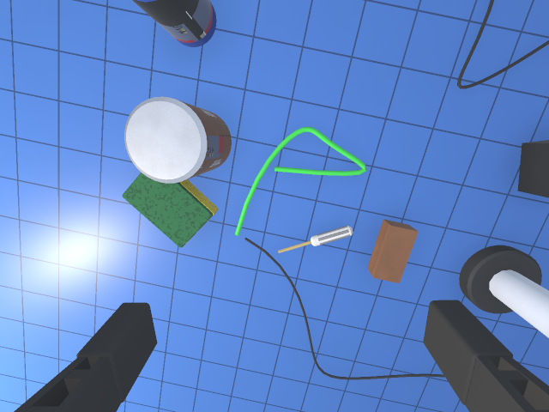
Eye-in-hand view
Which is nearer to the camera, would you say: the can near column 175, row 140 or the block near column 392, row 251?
can
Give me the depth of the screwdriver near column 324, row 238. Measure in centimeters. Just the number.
34.3
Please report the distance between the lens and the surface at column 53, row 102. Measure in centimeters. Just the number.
33.6
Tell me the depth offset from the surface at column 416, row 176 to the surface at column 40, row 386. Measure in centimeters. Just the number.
11.8
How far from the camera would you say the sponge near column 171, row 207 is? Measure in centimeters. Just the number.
32.5
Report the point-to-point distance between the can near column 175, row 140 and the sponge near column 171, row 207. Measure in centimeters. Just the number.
11.9
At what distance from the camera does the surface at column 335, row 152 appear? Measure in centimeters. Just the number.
33.1
